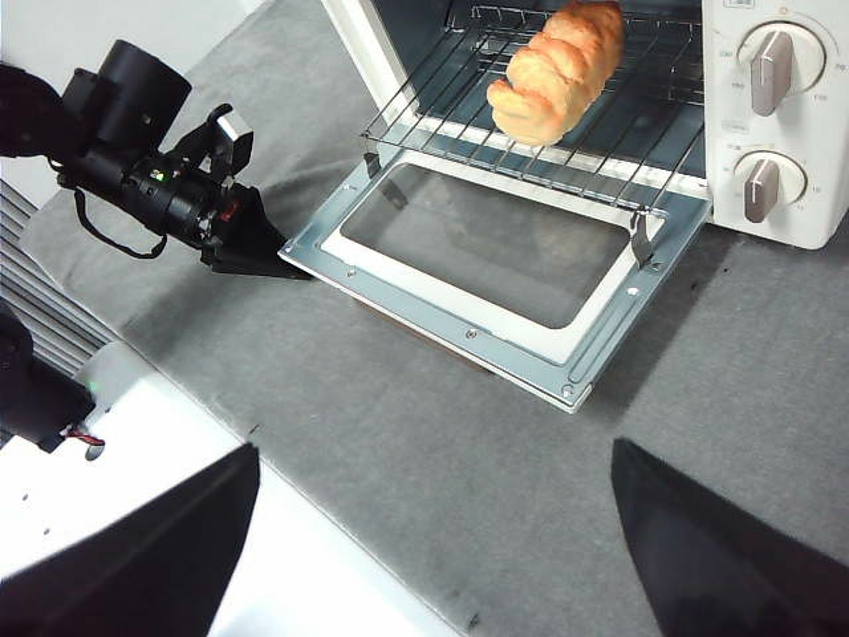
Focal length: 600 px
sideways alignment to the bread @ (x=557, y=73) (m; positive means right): +0.08
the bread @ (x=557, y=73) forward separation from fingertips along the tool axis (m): 0.30
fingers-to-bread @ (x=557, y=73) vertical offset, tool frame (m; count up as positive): +0.08
